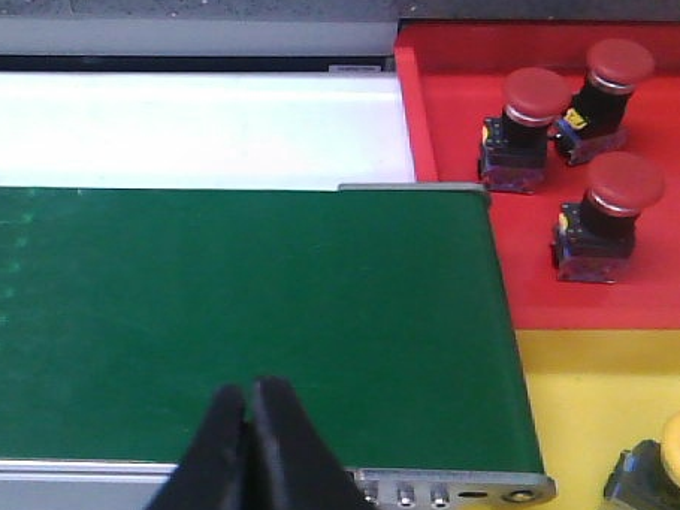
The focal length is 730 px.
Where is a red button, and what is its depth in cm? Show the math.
Pixel: (622, 62)
Edges: (588, 62), (653, 62)
Size in pixels = 653 - 588 = 65 px
Physical size: about 3.6 cm
Depth = focal length * physical size / size in pixels = 730 * 3.6 / 65 = 40.4 cm
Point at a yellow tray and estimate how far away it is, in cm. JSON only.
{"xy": [604, 389], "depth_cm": 39.0}
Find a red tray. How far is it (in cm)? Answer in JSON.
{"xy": [452, 65], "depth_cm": 53.4}
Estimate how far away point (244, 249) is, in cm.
36.6
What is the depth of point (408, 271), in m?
0.357
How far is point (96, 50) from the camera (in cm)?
54.9
